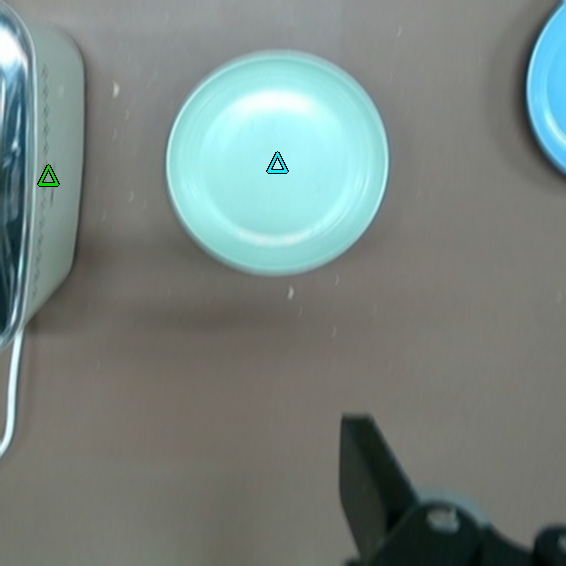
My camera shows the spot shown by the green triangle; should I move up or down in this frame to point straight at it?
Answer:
up
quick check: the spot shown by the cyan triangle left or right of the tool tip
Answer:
right
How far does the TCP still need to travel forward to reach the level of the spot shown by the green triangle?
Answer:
~294 millimetres
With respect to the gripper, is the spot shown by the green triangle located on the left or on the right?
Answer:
left
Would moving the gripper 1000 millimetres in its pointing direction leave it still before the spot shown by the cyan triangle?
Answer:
no
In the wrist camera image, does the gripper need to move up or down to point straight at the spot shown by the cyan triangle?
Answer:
up
